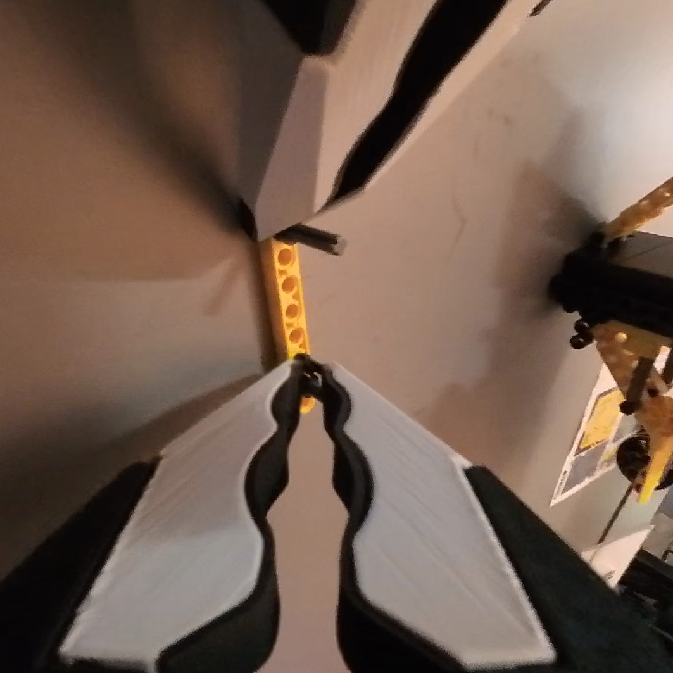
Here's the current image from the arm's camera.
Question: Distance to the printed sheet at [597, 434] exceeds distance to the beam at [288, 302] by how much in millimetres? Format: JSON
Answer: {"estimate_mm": 230}

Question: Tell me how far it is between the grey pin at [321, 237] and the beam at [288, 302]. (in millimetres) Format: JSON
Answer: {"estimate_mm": 28}

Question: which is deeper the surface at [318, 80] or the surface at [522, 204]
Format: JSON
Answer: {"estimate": "surface at [522, 204]"}

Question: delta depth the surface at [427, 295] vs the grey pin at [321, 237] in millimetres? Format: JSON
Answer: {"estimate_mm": 71}

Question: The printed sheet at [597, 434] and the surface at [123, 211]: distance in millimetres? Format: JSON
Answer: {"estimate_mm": 370}

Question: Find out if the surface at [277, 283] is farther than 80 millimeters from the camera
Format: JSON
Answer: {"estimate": true}

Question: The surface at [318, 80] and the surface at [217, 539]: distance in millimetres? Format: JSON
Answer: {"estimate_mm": 69}

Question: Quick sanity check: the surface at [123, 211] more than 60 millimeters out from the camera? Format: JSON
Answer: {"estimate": true}

